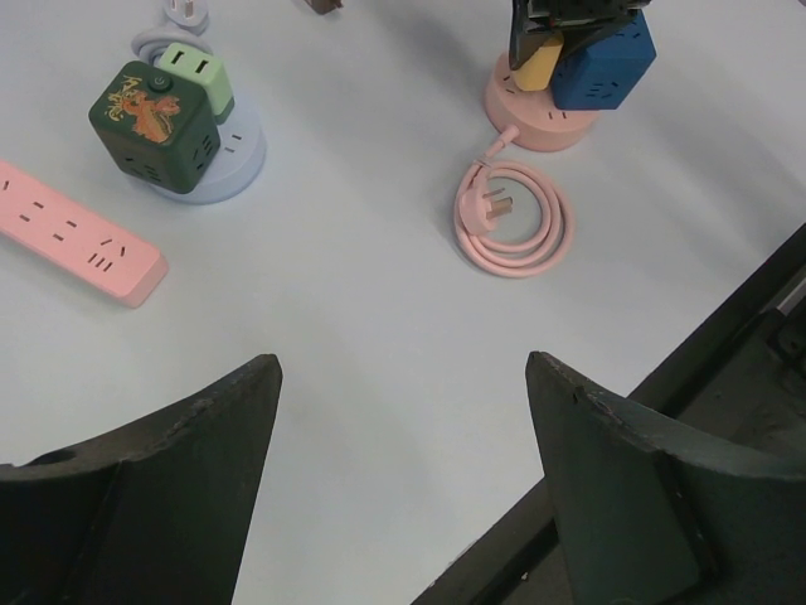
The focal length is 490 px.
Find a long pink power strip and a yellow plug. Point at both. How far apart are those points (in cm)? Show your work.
Long pink power strip: pixel (105, 255), depth ≈ 33.7 cm
Yellow plug: pixel (533, 76), depth ≈ 38.9 cm
Gap in the image plane ≈ 34.3 cm
Depth gap = 38.9 − 33.7 = 5.2 cm
Distance = √(gap in the image plane² + depth gap²) = √(34.3² + 5.2²) = 34.7 cm
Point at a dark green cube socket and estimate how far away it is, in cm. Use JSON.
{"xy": [153, 119], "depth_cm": 30.4}
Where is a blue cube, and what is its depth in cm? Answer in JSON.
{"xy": [600, 74], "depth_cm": 38.7}
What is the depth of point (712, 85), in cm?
49.4
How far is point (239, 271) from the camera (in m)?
0.373
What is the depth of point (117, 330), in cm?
34.9
